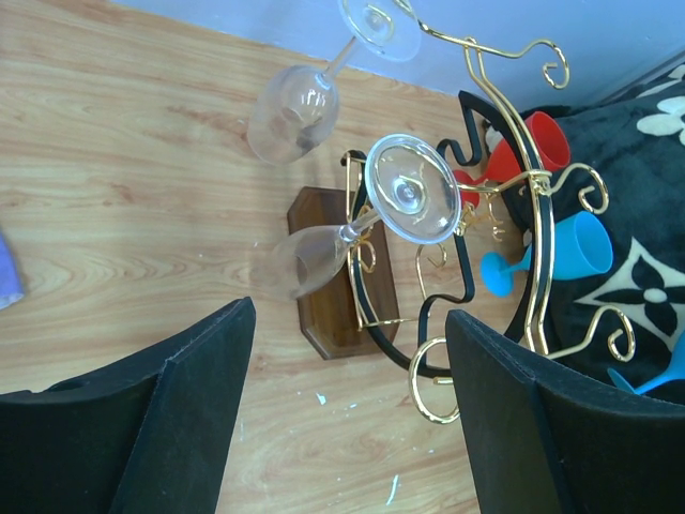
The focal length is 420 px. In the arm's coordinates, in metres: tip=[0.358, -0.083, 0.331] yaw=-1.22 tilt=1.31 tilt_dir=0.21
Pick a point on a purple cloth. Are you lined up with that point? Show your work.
Purple cloth: at (11, 283)
Spot straight below the gripper: (190, 388)
Offset right in the image ≈ -0.159 m
Offset up in the image ≈ 0.067 m
Image right, in the arm's axes = (cos(yaw), sin(yaw)) = (cos(-1.22), sin(-1.22)) = (0.344, -0.939)
Image up, in the arm's axes = (-sin(yaw), cos(yaw)) = (0.939, 0.344)
Move = offset right * image right + offset up * image up = -0.159 * (0.344, -0.939) + 0.067 * (0.939, 0.344) = (0.008, 0.172) m
New position = tip + move = (0.358, -0.083) + (0.008, 0.172) = (0.366, 0.089) m
Length of the move = sqrt(0.008^2 + 0.172^2) = 0.172 m
Lined up (within 0.02 m)? 0.172 >= 0.02, so no
